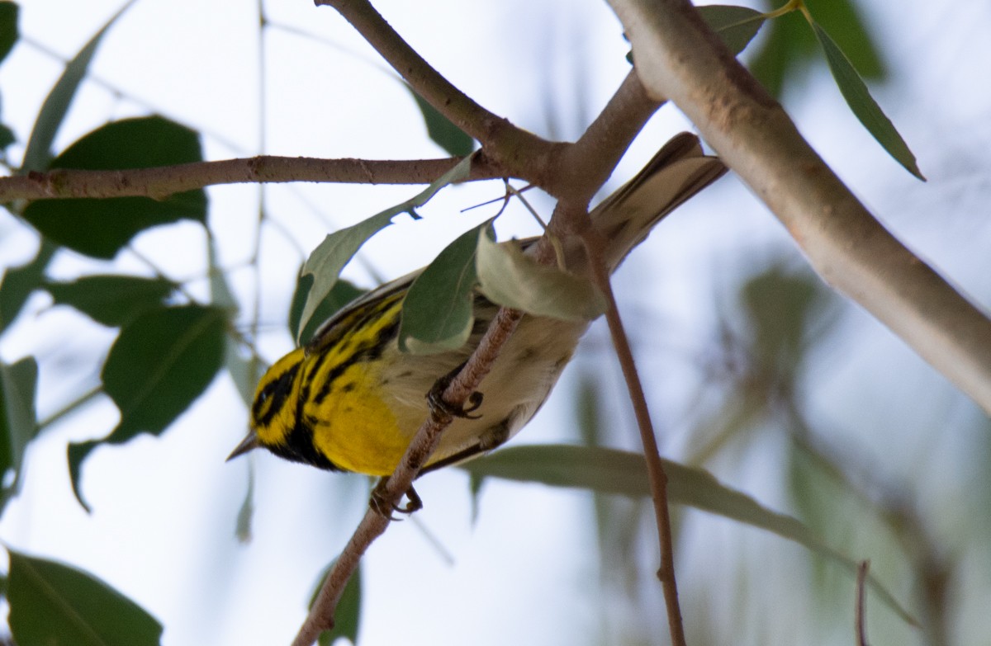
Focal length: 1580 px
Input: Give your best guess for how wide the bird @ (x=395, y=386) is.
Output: Something like 4.2 cm.
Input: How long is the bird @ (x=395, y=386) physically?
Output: It's 12.6 cm long.
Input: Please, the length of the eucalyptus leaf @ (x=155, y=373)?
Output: I'd guess 4.9 cm.
